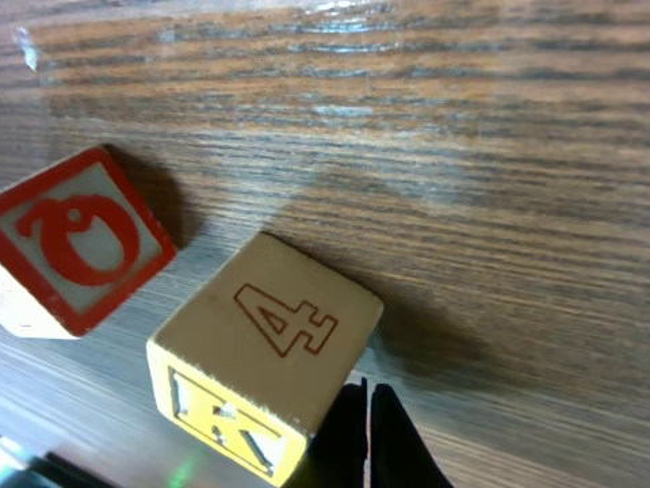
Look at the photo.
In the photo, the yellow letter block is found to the left of the gripper.
